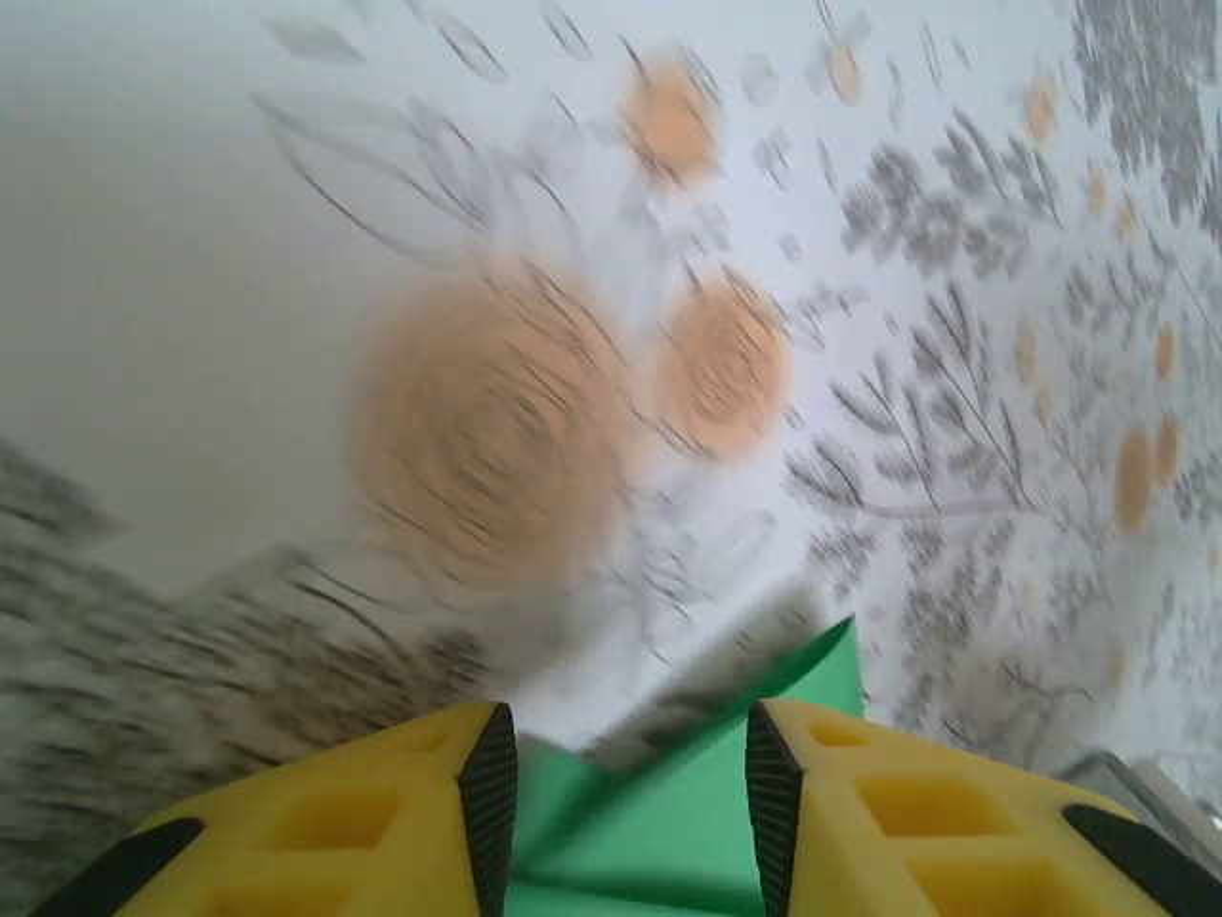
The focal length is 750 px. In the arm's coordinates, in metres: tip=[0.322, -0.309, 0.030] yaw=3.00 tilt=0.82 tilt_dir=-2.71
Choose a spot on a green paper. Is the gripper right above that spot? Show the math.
Green paper: at (659, 835)
Going straight down, the gripper lands at: (563, 701)
Gap right in the picture ≈ 0.014 m
Gap up in the picture ≈ -0.023 m
Picture right, in the arm's axes = (cos(yaw), sin(yaw)) = (cos(3.00), sin(3.00)) = (-0.990, 0.141)
Picture up, in the arm's axes = (-sin(yaw), cos(yaw)) = (-0.141, -0.990)
Move = gap right × picture right + gap up × picture up = 0.014 × (-0.990, 0.141) + (-0.023) × (-0.141, -0.990) = (-0.011, 0.025) m
Goal = tip + move = (0.322, -0.309) + (-0.011, 0.025) = (0.311, -0.284) m
Length of the move = √((-0.011)² + 0.025²) = 0.027 m
Lined up (within 0.02 m)? 0.027 ≥ 0.02, so no
